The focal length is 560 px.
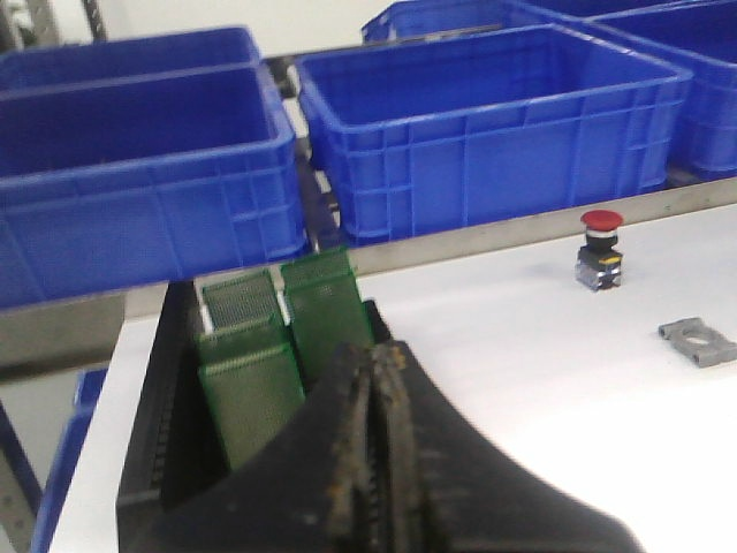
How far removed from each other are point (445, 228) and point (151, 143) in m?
0.459

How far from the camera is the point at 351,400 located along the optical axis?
0.307 feet

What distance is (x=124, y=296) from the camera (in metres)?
0.601

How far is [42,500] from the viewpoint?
2.728ft

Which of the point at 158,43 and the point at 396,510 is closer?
the point at 396,510

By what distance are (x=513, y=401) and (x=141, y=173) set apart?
0.394 m

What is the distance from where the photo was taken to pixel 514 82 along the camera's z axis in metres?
0.926

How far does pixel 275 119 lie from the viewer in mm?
622

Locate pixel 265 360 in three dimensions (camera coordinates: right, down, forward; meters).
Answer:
(-0.067, 0.071, 0.367)

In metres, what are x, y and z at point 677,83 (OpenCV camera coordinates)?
(0.349, -0.189, 0.644)

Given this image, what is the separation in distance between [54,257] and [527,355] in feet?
1.532

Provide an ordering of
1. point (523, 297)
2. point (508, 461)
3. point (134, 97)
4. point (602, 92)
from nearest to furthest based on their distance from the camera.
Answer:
point (508, 461), point (523, 297), point (602, 92), point (134, 97)

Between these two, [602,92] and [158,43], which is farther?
[158,43]

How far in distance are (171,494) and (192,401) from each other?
91mm

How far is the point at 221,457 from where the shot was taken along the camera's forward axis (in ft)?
1.327

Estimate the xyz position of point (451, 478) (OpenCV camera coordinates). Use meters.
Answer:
(0.010, 0.027, 0.067)

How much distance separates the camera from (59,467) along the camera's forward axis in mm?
870

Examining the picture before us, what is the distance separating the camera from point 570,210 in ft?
2.264

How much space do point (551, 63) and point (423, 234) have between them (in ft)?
1.427

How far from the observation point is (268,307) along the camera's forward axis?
483mm

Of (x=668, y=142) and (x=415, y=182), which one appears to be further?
(x=668, y=142)

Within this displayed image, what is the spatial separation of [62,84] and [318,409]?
1.141 metres

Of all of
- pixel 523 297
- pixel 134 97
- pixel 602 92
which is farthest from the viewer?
pixel 134 97
